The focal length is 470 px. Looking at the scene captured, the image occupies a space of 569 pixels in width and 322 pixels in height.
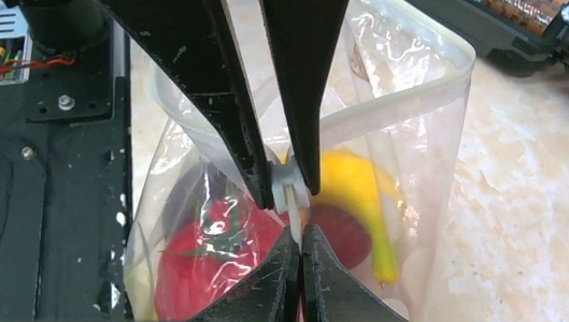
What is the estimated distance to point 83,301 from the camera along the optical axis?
34.3 centimetres

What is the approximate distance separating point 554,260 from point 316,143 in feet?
1.143

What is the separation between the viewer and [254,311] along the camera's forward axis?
0.081 m

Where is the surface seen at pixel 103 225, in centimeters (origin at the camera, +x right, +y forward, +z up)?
(-14.1, 37.3, -5.1)

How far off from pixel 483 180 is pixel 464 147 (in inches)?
1.46

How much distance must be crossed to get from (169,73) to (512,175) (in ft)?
1.308

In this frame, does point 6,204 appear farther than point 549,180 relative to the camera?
No

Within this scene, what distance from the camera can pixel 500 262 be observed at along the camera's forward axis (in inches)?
14.61

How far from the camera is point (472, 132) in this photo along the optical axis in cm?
43.6

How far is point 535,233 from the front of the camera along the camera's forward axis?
1.262 feet

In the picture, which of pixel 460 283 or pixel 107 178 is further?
pixel 107 178

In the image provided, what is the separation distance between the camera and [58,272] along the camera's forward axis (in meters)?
0.352

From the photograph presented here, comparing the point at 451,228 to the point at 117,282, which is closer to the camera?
the point at 117,282

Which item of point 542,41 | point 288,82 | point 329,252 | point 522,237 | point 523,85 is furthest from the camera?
point 523,85

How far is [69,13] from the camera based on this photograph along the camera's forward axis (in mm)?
414

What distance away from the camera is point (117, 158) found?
1.325ft

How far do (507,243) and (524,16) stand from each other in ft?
0.726

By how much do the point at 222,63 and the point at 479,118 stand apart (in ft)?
1.339

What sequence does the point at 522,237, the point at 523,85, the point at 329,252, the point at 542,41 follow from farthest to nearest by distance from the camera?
the point at 523,85 → the point at 542,41 → the point at 522,237 → the point at 329,252

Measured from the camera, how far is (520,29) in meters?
0.435

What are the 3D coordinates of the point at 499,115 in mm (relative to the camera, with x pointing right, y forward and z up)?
(213, 447, 45)

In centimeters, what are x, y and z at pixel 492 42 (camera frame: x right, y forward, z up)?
(20.9, 45.6, 12.0)
